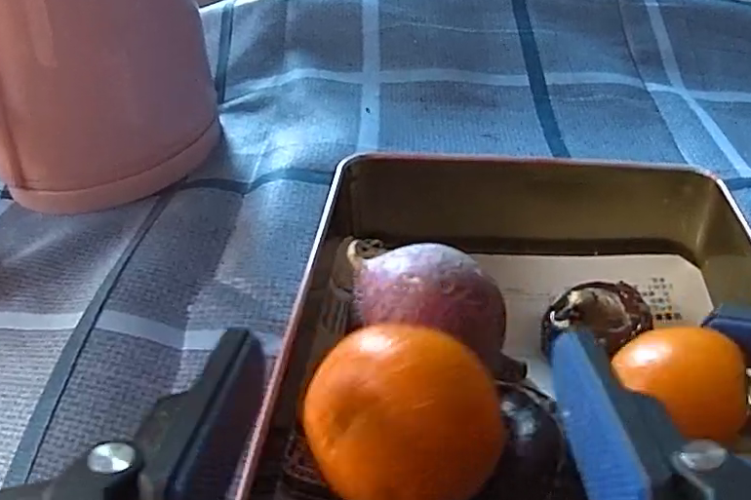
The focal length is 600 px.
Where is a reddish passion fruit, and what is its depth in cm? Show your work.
Location: (431, 296)
Edges: (358, 269), (506, 323)
Apparent size = sqrt((506 - 358)^2 + (323 - 269)^2) = 158 px
True size: about 4.5 cm
Depth = focal length * true size / apparent size = 600 * 4.5 / 158 = 17.1 cm
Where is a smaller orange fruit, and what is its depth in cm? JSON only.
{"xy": [682, 384], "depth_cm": 12.6}
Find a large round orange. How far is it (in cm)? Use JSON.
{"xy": [404, 423], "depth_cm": 11.4}
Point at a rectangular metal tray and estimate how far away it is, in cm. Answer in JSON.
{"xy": [521, 184], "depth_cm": 22.9}
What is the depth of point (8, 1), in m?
0.22
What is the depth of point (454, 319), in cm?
15.7
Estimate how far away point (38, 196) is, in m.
0.27
